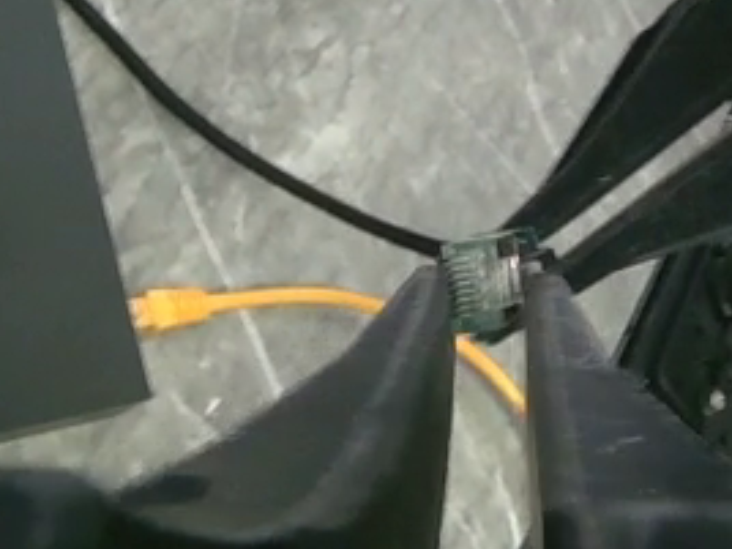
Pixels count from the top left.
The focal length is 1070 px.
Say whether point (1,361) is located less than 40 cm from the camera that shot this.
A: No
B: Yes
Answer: B: Yes
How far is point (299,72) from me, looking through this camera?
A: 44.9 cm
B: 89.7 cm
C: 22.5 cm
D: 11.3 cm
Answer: A: 44.9 cm
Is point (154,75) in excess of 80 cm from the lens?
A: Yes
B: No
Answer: B: No
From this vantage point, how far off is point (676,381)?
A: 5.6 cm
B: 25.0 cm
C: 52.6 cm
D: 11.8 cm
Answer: C: 52.6 cm
